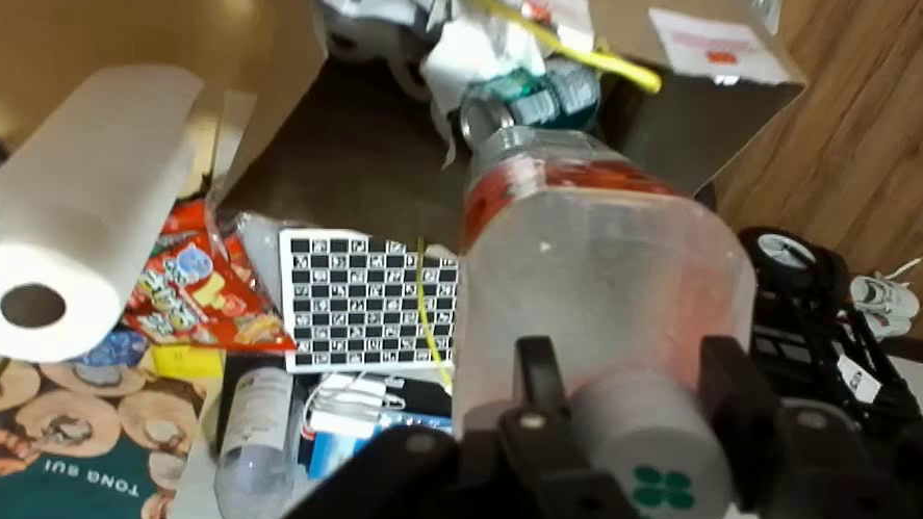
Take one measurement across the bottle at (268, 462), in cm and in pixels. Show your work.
Actual size ≈ 8.2 cm
Endpoints: (220, 454), (296, 468)
Apparent size = √((296 − 220)² + (468 − 454)²) = 77 px
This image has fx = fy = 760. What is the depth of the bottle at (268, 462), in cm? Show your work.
Depth = focal length × actual size / apparent size = 760 × 8.2 / 77 = 80.9 cm
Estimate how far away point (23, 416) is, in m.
0.78
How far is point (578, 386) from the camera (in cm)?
16.4
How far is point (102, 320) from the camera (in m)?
0.56
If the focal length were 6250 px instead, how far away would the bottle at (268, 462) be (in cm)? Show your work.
Depth = focal length × actual size / apparent size = 6250 × 8.2 / 77 = 665.6 cm
